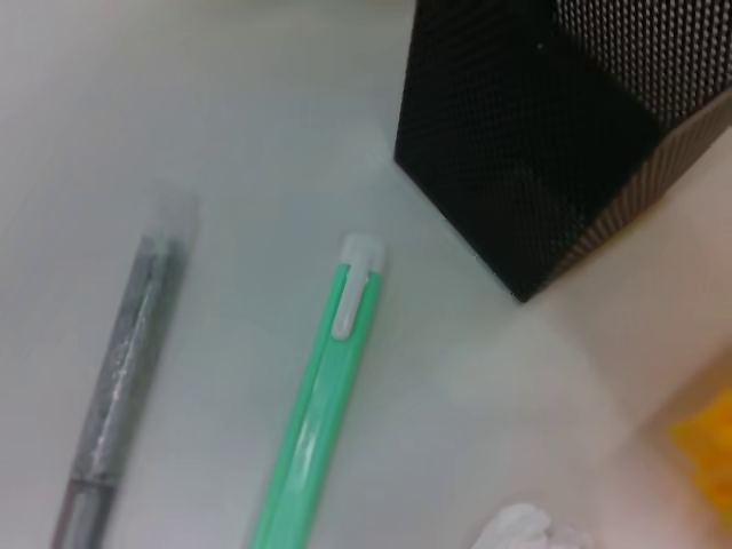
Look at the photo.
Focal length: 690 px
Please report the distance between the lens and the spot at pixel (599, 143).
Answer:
14.8 centimetres
